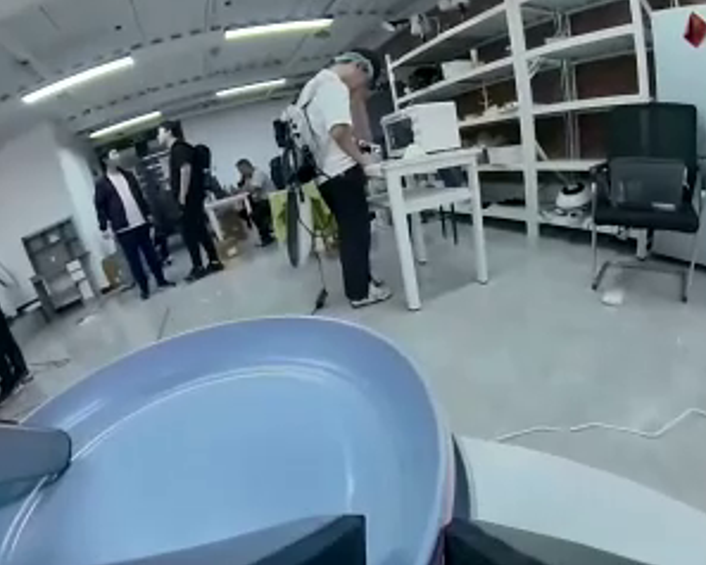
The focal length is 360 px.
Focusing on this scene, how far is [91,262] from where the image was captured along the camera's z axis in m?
5.059

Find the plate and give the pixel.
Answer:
(186, 452)

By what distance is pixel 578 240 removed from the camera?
2.378m

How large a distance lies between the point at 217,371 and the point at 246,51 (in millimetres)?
6072

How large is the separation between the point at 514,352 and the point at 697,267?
1.468 metres

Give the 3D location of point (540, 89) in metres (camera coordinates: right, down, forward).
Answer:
(1.564, -1.748, 2.774)

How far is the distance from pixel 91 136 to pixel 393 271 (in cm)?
603.8

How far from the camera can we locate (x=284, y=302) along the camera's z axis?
2.523 metres

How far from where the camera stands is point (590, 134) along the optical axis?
248.1 centimetres

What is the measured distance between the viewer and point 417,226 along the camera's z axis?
2.658 m

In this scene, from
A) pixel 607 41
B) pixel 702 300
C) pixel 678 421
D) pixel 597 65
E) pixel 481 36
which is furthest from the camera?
pixel 481 36

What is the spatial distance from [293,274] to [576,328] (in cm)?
235.4

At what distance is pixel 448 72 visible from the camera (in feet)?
10.245

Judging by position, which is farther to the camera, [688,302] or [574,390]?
[688,302]

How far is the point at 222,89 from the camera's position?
5.809 metres

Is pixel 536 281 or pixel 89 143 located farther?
pixel 89 143

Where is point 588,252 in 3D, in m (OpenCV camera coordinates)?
(1.556, -0.244, 2.126)

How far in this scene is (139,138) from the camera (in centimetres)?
607.9
